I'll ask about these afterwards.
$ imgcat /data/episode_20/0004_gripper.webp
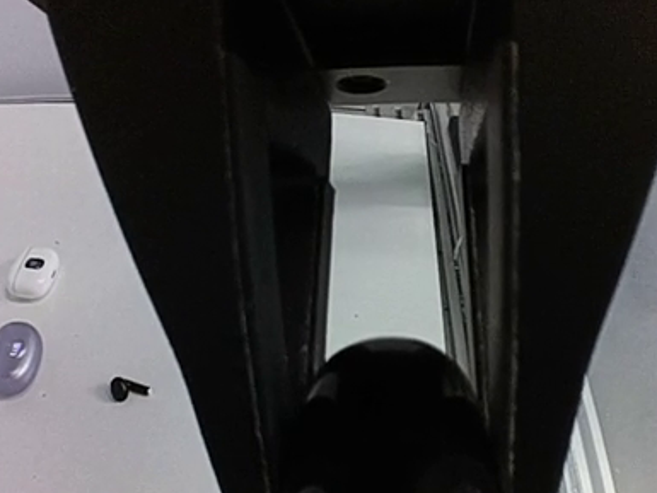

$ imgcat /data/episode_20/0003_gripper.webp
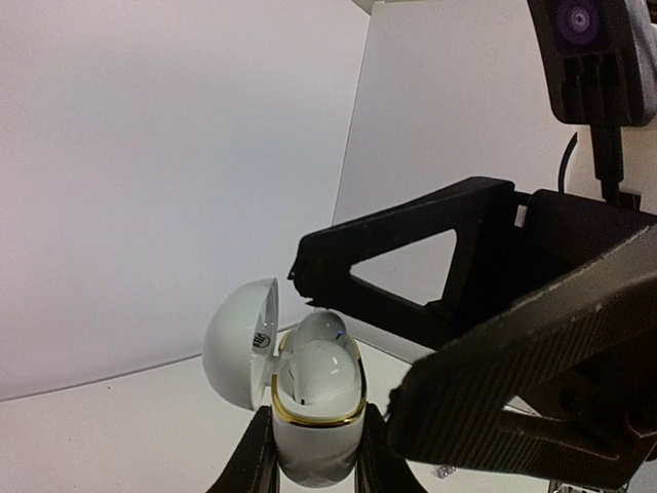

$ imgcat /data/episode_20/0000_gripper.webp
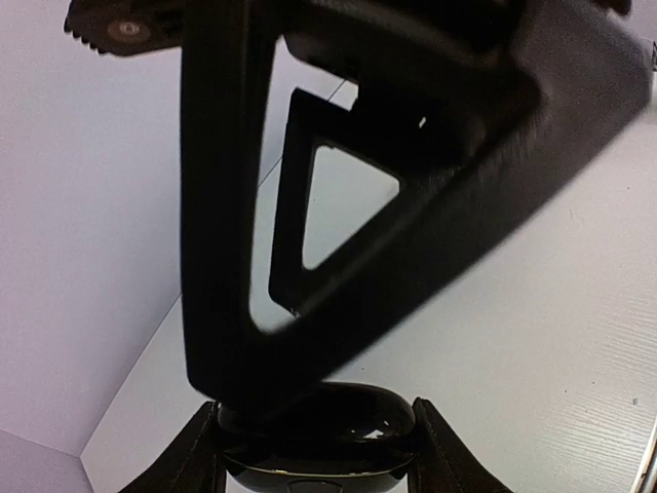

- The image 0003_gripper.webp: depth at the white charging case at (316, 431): 6.4 centimetres
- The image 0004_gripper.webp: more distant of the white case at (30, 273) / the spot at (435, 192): the spot at (435, 192)
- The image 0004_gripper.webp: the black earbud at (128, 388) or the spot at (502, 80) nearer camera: the spot at (502, 80)
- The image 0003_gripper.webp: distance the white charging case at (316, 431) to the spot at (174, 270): 62.5 centimetres
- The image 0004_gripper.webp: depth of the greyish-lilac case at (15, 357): 41.5 centimetres
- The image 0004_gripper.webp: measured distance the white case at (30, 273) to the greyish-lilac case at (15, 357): 9.5 centimetres
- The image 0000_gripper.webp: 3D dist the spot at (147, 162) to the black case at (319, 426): 58.2 centimetres
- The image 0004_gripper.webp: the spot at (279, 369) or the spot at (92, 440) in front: the spot at (279, 369)
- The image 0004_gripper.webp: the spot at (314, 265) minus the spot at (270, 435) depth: 3.2 centimetres
